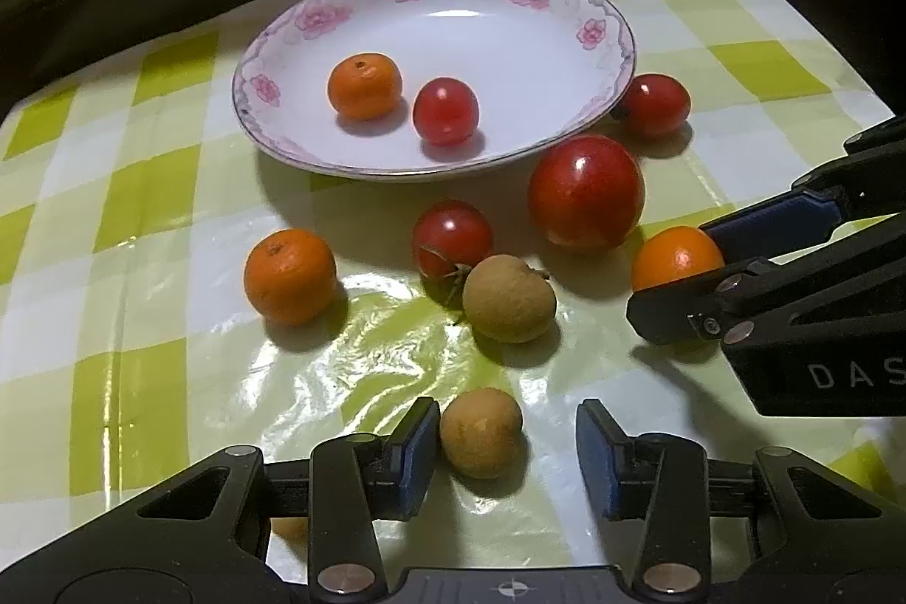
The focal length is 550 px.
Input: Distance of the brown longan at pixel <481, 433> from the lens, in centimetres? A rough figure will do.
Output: It's roughly 15 centimetres from the lens.
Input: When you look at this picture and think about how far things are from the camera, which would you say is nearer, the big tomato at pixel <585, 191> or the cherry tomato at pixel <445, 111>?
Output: The closer one is the big tomato.
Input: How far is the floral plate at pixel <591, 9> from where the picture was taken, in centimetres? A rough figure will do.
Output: Close to 25 centimetres.
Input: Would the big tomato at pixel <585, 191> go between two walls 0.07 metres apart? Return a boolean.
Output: true
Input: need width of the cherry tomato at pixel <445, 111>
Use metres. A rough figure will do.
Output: Close to 0.03 metres.
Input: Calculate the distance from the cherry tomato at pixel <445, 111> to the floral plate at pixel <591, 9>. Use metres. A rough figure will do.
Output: 0.10 metres or so.
